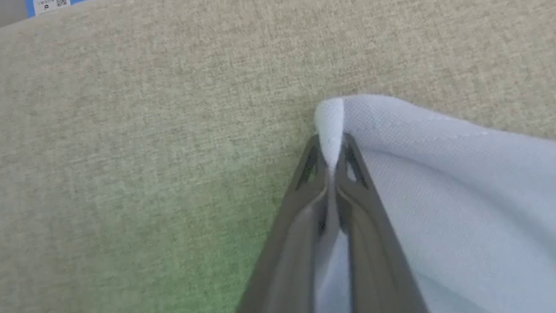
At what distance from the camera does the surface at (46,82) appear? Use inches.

4.3 inches

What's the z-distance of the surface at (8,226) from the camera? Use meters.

0.107 meters

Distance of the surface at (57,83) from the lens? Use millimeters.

109 millimeters

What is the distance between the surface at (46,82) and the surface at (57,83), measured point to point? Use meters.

0.004 meters

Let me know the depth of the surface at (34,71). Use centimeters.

11.1 centimeters

